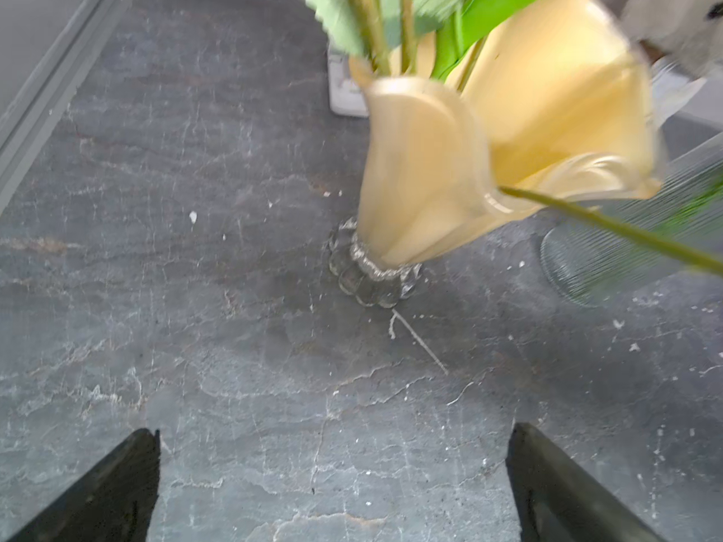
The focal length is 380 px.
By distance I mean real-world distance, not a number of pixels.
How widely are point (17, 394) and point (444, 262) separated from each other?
363 millimetres

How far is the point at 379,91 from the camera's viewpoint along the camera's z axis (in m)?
0.144

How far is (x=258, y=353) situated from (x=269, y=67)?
0.303m

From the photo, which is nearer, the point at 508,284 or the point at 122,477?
the point at 122,477

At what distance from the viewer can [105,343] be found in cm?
28.1

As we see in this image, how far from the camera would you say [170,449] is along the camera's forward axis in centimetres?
27.1

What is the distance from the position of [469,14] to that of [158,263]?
286 mm

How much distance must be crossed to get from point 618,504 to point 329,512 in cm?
25.5

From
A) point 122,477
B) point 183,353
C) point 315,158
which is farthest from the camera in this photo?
point 315,158

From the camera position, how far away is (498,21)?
0.526 feet

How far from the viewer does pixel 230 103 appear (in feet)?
1.257

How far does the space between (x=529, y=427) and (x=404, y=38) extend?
0.137 meters

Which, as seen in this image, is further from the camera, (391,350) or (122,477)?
(391,350)

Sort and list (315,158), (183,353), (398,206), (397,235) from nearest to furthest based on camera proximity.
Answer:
(398,206) < (397,235) < (183,353) < (315,158)

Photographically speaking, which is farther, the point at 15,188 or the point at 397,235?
the point at 15,188

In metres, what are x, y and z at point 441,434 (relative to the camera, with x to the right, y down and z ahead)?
(0.065, 0.124, 0.327)

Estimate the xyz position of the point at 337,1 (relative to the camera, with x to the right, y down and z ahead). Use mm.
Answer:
(-8, -87, 122)

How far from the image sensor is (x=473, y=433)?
33.4cm

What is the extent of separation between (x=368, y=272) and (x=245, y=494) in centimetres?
18.3

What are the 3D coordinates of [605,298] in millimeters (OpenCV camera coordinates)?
(244, 24, 401)

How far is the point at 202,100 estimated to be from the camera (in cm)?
37.6

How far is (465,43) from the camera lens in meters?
0.173

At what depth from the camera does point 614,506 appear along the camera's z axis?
0.074 m
